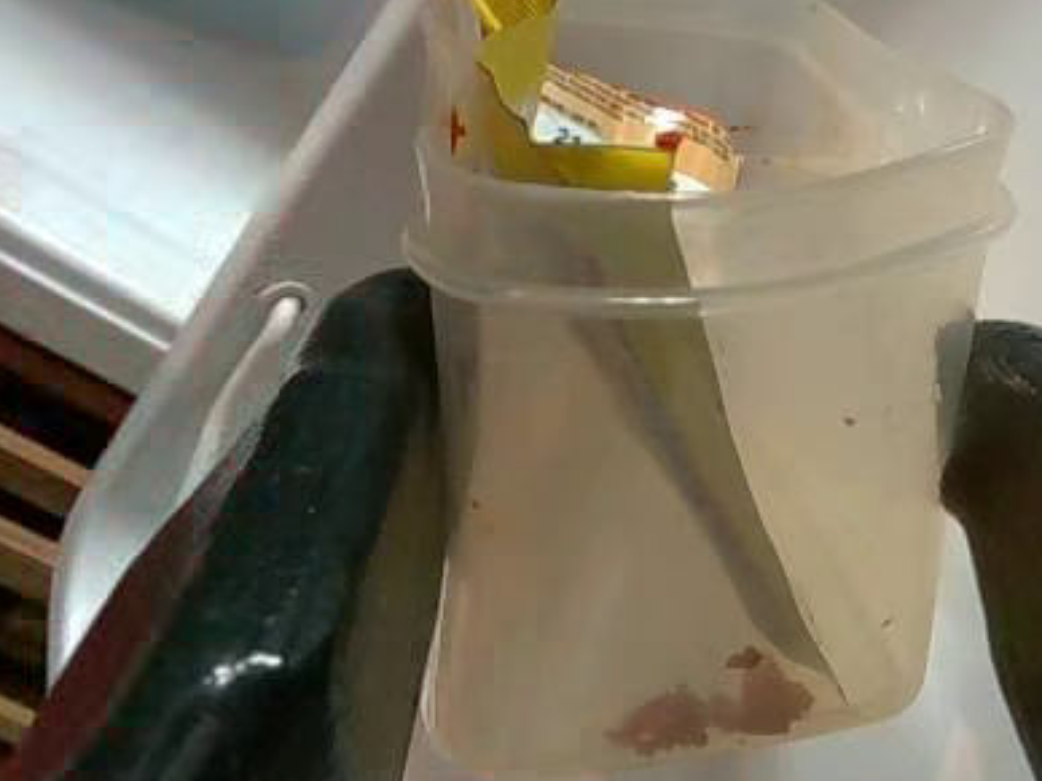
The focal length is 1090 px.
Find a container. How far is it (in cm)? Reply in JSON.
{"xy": [704, 387], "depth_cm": 8.5}
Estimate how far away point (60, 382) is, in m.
0.319
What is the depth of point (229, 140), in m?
0.395
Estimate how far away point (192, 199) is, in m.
0.356
